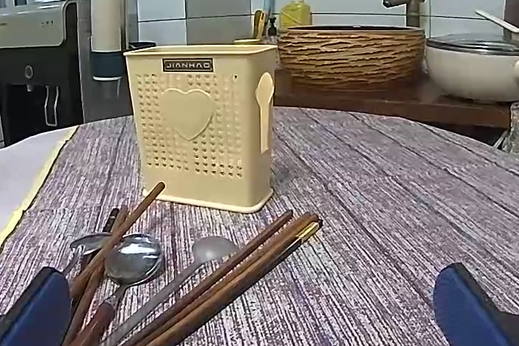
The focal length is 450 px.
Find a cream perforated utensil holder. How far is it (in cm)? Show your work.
Position in the image: (201, 101)
Edges: (201, 45), (201, 205)
Apparent span = 205 - 45 = 160 px
Physical span ≈ 15.7 cm
Distance = focal length × physical span / apparent span = 450 × 15.7 / 160 = 44.2 cm
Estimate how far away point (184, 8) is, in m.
1.13
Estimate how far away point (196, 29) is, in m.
1.18
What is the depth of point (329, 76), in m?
1.00
